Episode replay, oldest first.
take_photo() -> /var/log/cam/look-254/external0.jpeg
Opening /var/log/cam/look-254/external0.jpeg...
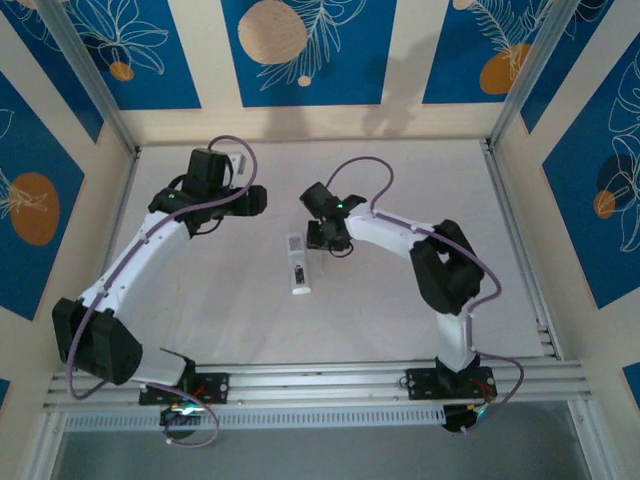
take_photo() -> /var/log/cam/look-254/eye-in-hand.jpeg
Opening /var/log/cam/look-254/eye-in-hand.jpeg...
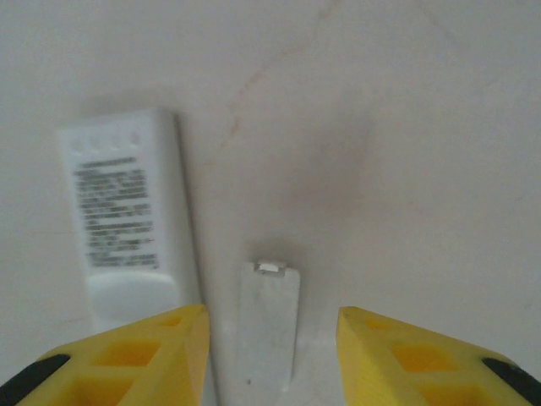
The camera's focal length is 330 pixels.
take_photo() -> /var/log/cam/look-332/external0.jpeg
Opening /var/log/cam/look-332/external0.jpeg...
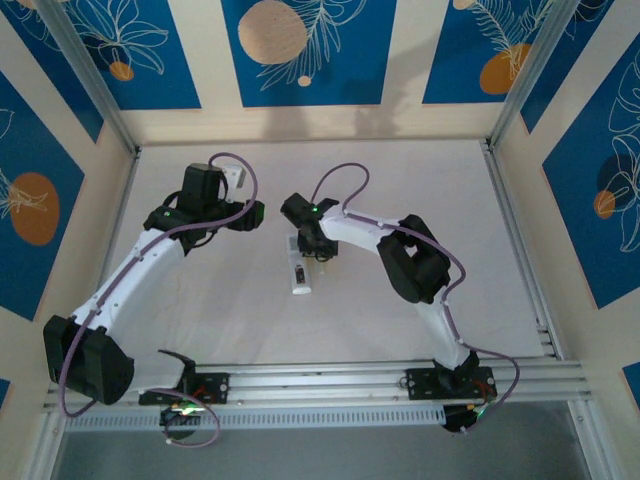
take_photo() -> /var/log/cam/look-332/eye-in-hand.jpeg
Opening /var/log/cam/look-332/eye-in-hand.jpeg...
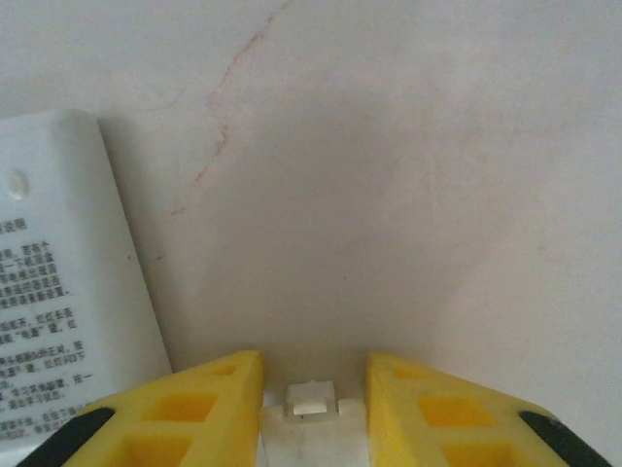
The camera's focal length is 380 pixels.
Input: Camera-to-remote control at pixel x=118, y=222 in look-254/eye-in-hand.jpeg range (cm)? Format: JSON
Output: {"result_cm": 13.0}
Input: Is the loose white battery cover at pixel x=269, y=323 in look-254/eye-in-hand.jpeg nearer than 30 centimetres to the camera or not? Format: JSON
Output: {"result": true}
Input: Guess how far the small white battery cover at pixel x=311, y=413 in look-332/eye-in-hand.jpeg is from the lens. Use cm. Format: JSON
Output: {"result_cm": 8.7}
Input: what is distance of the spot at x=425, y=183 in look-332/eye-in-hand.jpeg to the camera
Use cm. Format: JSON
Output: {"result_cm": 8.3}
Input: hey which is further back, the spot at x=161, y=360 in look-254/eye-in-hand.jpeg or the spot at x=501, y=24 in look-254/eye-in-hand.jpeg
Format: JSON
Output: {"result": "spot at x=501, y=24 in look-254/eye-in-hand.jpeg"}
